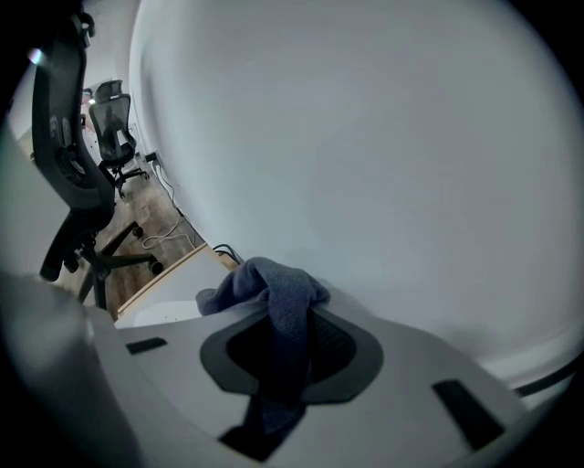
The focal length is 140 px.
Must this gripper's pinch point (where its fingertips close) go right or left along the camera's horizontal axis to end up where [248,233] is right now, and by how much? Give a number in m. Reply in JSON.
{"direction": "left", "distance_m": 0.062}

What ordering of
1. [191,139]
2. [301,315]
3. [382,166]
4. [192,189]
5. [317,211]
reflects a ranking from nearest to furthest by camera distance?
1. [382,166]
2. [301,315]
3. [317,211]
4. [191,139]
5. [192,189]

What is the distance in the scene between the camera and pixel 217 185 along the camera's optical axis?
0.184 m

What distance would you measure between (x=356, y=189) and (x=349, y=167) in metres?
0.014

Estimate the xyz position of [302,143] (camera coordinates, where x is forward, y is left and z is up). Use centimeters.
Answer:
(8.0, -0.6, 5.8)

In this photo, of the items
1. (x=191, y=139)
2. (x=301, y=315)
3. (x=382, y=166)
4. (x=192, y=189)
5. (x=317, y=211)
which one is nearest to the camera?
(x=382, y=166)

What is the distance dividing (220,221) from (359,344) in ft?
0.941

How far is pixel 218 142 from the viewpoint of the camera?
5.05 inches

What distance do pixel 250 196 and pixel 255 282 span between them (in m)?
0.094

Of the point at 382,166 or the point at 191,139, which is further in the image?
the point at 191,139

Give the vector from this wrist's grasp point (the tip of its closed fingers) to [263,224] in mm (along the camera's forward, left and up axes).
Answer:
(58, 30, 63)

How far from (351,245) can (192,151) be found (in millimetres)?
268

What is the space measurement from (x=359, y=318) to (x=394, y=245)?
52 millimetres

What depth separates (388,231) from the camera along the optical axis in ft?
0.256

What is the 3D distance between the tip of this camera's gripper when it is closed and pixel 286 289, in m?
0.020

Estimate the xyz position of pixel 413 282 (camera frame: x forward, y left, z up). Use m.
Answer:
(0.082, -0.092, -0.038)

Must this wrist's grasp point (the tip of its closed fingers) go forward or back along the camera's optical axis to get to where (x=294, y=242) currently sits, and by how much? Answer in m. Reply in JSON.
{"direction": "forward", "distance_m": 0.040}

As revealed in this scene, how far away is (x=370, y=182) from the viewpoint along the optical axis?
2.73 inches

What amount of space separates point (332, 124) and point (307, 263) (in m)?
0.131

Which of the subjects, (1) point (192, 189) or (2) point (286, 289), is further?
(1) point (192, 189)

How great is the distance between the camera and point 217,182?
0.590 ft

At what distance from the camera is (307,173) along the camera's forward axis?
0.298 feet

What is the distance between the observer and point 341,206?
90 mm

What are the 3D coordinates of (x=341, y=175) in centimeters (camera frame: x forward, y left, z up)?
(7.8, -2.9, 3.5)

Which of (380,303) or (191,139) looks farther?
(191,139)

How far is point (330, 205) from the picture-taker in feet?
0.310

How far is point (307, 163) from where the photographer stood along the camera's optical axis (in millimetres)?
86
